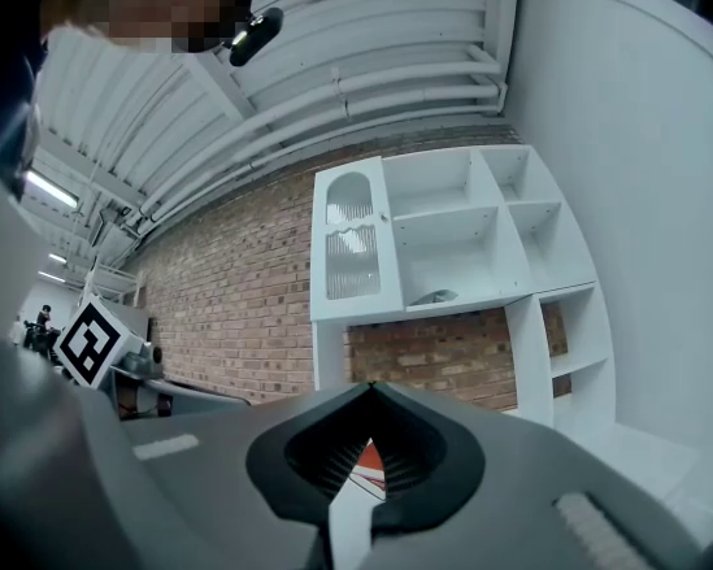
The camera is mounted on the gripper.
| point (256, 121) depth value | 99.3 cm |
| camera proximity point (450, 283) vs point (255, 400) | point (450, 283) |
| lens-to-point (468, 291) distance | 72.3 cm |
